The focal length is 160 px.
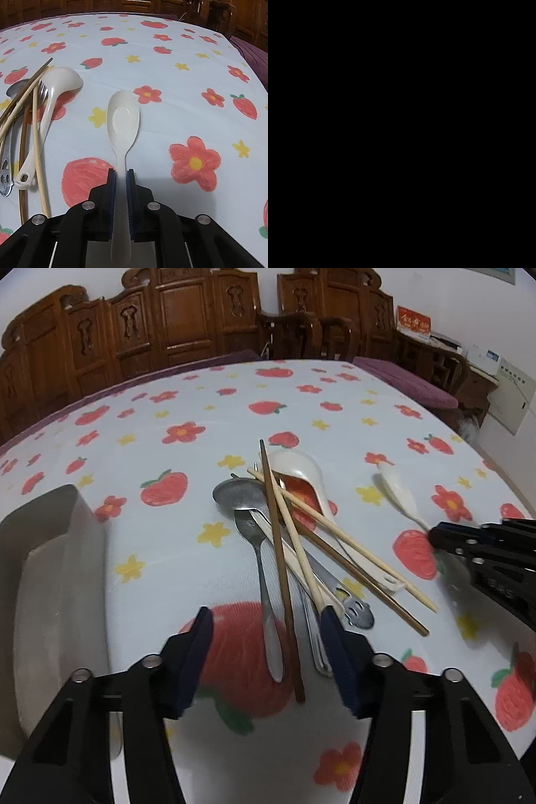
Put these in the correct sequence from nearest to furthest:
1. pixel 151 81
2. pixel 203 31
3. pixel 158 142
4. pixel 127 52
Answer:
pixel 158 142
pixel 151 81
pixel 127 52
pixel 203 31

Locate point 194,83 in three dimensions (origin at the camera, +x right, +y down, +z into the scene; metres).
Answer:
(0.090, -0.073, 0.217)

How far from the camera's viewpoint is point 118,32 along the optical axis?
0.32 meters

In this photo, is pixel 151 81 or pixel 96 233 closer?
pixel 96 233

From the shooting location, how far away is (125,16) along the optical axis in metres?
0.43

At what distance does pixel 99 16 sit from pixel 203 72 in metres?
0.41

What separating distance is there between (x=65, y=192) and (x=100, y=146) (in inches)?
2.07

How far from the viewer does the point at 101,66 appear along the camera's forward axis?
22.7 cm

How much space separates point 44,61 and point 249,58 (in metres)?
0.80

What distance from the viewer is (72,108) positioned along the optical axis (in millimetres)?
173

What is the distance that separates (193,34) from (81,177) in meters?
0.45

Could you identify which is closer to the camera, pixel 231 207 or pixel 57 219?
pixel 57 219

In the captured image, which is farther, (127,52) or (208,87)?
(127,52)

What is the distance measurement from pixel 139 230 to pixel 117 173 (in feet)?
0.21

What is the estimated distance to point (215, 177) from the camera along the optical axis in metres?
0.14

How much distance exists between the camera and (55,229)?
2.48 inches

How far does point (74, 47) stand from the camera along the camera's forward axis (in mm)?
269

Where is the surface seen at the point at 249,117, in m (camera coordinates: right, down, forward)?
(0.167, -0.023, 0.188)

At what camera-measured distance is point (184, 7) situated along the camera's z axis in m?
0.80

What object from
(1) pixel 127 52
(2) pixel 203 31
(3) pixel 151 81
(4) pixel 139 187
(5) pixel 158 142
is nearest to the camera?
(4) pixel 139 187

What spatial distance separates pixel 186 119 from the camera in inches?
6.84

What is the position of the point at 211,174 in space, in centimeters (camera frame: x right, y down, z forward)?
(7.4, 3.8, 13.7)

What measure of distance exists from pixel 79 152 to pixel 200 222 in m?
0.12
